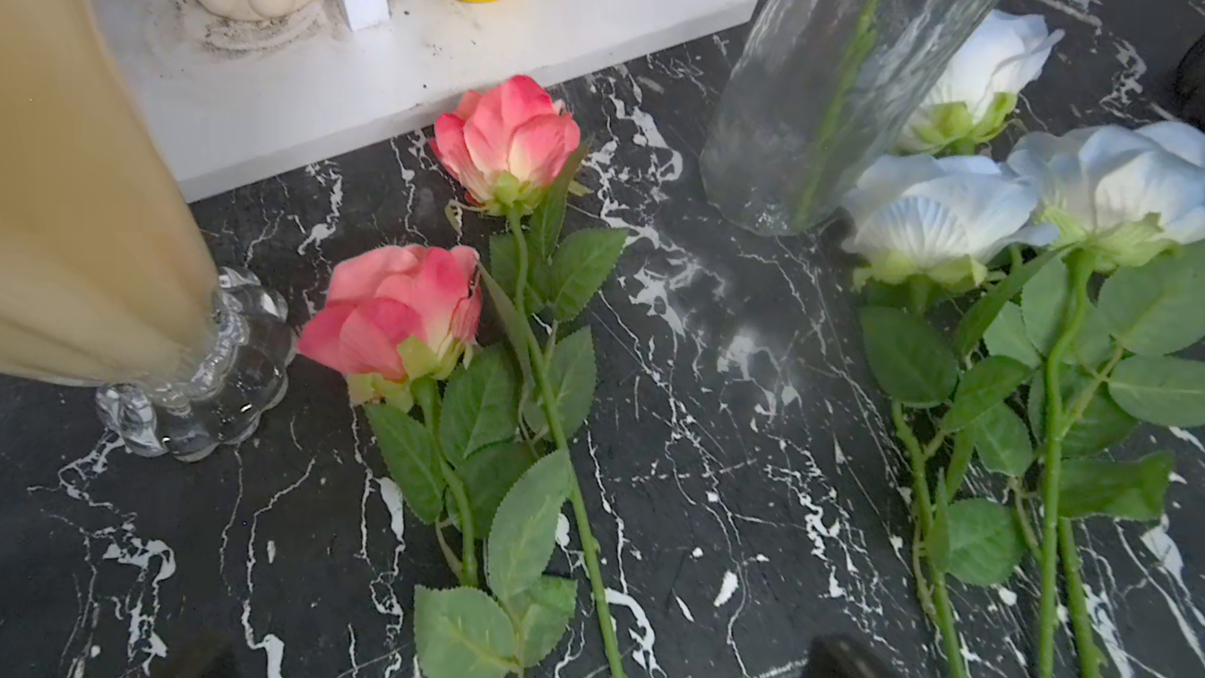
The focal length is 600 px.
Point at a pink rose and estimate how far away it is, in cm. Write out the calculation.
Position in the image: (392, 330)
Opposite edges: (307, 324), (477, 328)
Size in the image = √((477 − 307)² + (328 − 324)²) = 170 px
Actual size ≈ 7.4 cm
Depth = focal length × actual size ÷ size in the image = 600 × 7.4 ÷ 170 = 26.1 cm
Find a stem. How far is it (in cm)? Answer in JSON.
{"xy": [1091, 656], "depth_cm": 24.9}
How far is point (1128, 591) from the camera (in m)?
0.263
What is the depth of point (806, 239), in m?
0.327
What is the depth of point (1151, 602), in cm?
26.2
